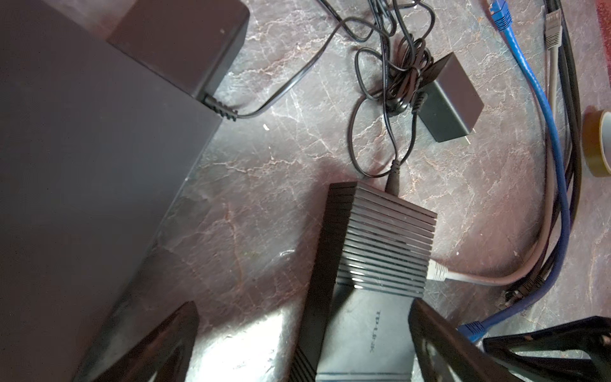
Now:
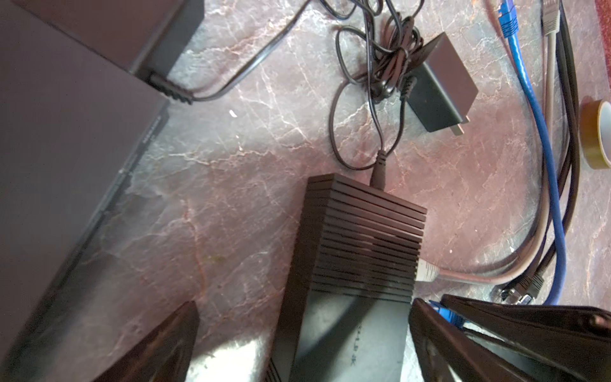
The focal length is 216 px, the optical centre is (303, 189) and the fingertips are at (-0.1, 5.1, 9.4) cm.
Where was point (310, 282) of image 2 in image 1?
[335, 278]
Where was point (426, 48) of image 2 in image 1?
[436, 66]
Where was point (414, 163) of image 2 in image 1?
[424, 170]
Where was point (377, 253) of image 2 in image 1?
[393, 253]
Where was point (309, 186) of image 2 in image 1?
[330, 191]
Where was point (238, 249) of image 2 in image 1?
[269, 247]
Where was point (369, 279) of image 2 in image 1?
[386, 276]
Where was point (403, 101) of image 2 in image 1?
[415, 115]
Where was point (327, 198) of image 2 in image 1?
[350, 204]
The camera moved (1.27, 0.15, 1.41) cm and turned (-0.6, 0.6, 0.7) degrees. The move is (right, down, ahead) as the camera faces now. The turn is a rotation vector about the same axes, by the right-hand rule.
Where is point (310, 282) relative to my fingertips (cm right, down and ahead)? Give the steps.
Same point in image 1: (335, 278)
Lens distortion: small
Corrected for the turn = (335, 278) rotated by (0.6, -0.6, -0.7) degrees = (334, 275)
Parallax in x = 334 - 310 = 24 px
Pixels from centre = 334 - 303 = 31 px
Depth = (focal length × move right - pixels from centre × move ahead) / parallax = (216 × 1.27 - 31 × 1.41) / 24 = (274.32 - 43.71) / 24 = 230.61 / 24 = 9.6 cm
Right of the camera ≈ 0.3 cm
Down from the camera ≈ 3.8 cm
Offset = (right, down, depth) - fingertips = (0.3, 3.8, 9.6) - (-0.1, 5.1, 9.4) = (0.4, -1.3, 0.2) cm
If I closed now, would that point be between the fingertips? maybe
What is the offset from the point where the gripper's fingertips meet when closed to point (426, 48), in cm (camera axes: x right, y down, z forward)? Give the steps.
Same point in image 1: (436, 66)
Lens distortion: small
Corrected for the turn = (436, 66) rotated by (0.6, -0.6, -0.7) degrees = (432, 62)
Parallax in y = 62 - 48 = 14 px
Pixels from centre = 62 - 189 = -127 px
Depth = (focal length × move down - pixels from centre × move ahead) / parallax = (216 × 0.15 - (-127) × 1.41) / 14 = (32.4 - (-179.07)) / 14 = 211.47 / 14 = 15.1 cm
Right of the camera ≈ 8.7 cm
Down from the camera ≈ -9.3 cm
Offset = (right, down, depth) - fingertips = (8.7, -9.3, 15.1) - (-0.1, 5.1, 9.4) = (8.8, -14.4, 5.7) cm
If I closed now, would that point be between the fingertips? no
